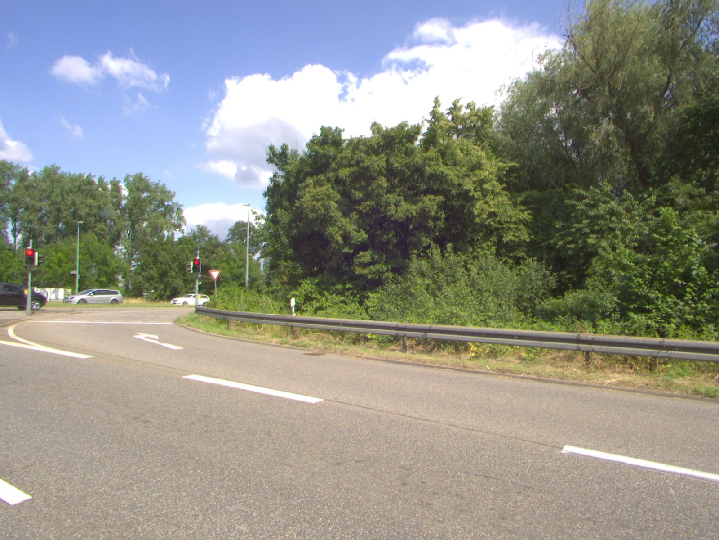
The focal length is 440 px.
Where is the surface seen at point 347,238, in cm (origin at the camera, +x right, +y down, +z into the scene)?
(-63, -164, 2394)

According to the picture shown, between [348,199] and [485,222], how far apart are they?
868 centimetres

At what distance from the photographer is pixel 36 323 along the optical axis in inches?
642

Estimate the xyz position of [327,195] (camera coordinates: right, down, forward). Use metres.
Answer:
(-1.48, -3.35, 20.84)

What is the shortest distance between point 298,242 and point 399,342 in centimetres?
1779

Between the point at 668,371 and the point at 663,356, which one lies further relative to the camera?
the point at 668,371

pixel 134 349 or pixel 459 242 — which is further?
pixel 459 242

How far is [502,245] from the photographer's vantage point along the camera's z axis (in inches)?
952

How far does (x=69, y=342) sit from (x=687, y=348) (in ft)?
43.9

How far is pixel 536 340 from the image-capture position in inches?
331

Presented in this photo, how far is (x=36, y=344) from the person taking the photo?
10860 mm

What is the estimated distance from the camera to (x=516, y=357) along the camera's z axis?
9.23 meters

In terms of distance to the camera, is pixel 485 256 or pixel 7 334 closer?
pixel 7 334

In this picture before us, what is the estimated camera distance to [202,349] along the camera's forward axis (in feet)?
35.8

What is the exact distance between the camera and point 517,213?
915 inches

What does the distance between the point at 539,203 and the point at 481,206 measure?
14.1 ft

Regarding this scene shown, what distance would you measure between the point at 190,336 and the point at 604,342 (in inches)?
459

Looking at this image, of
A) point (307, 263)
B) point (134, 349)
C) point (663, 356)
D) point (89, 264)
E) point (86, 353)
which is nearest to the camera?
point (663, 356)

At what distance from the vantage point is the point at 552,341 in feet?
27.0

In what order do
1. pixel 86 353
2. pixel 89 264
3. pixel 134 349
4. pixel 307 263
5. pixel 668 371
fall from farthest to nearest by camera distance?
pixel 89 264, pixel 307 263, pixel 134 349, pixel 86 353, pixel 668 371

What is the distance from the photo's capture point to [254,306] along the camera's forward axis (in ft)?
67.4

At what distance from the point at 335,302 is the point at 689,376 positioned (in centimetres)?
1590

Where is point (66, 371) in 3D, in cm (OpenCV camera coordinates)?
(-496, 166, 769)
